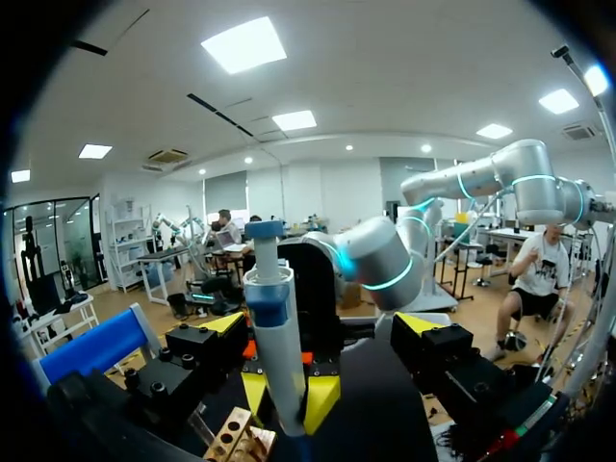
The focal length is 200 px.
Input: How far off is the spot at pixel (185, 102) from whoever took this picture?
Output: 5.2 feet
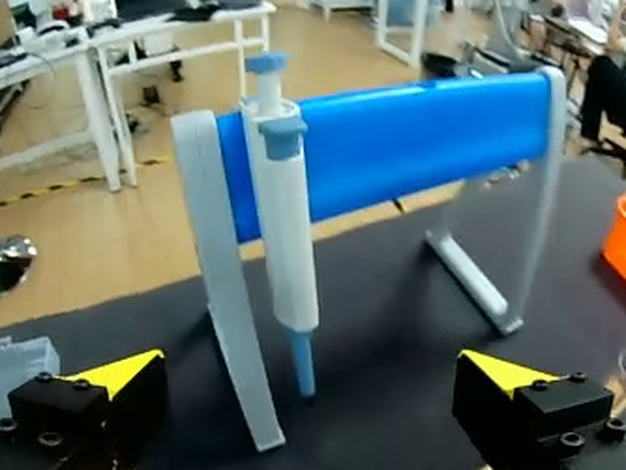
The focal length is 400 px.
Input: How far off is the spot at pixel (68, 130) from whoever took this picture?
Output: 7.3 feet
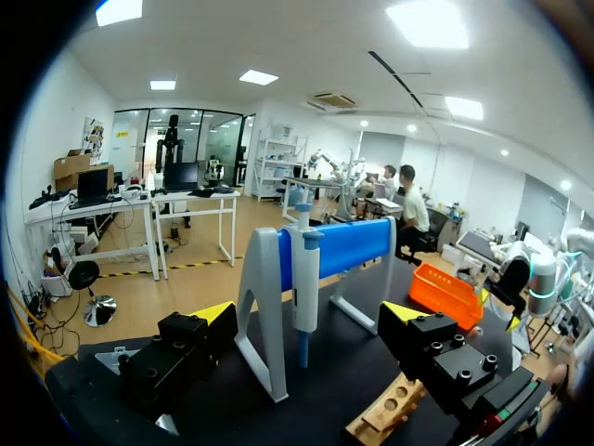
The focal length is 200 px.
Input: How far off is the pipette @ (303, 297) from whoever took this picture?
Output: 0.7 feet
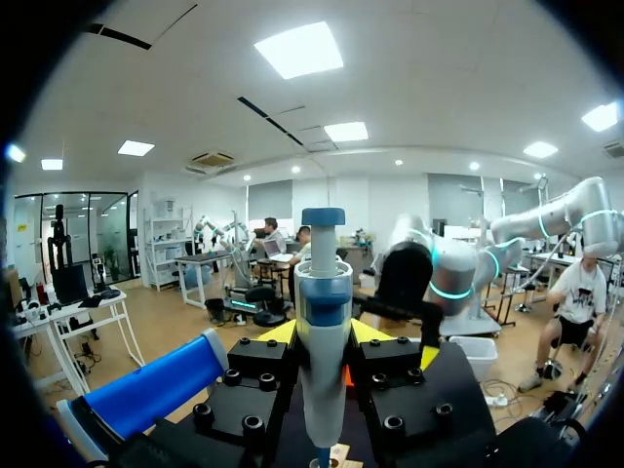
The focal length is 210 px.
Input: How far off is the spot at pixel (311, 148) from whoever took this picture?
Output: 12.0 feet
